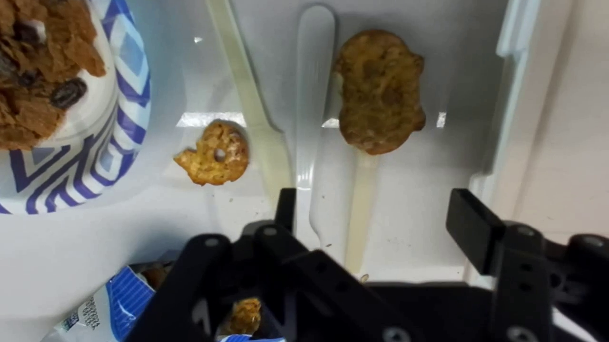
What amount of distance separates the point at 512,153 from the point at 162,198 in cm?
20.2

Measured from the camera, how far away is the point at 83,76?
0.585 feet

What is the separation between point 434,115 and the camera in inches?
7.23

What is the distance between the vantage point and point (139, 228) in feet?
0.730

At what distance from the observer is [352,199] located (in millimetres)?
208

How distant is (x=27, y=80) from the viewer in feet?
0.551

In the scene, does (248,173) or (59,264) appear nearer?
(248,173)

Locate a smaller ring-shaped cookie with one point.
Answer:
[235,152]

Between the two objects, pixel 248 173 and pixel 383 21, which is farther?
pixel 248 173

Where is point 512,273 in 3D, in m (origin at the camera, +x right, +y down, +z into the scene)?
(0.053, 0.026, 0.091)

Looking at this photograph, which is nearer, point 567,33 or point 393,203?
point 567,33

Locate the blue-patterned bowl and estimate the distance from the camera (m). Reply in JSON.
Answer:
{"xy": [135, 90], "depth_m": 0.145}

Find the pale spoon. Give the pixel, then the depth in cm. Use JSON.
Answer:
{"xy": [359, 218], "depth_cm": 21.4}

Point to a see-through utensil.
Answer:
[312,86]

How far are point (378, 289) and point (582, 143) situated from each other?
0.163 meters

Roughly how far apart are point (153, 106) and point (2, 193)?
83 millimetres

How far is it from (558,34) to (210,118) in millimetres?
175

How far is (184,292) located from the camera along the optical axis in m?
0.090

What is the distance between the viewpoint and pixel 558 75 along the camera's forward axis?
0.560ft

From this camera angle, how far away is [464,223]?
0.150 metres

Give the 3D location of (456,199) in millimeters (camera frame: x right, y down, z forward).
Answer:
(67, 13, 158)
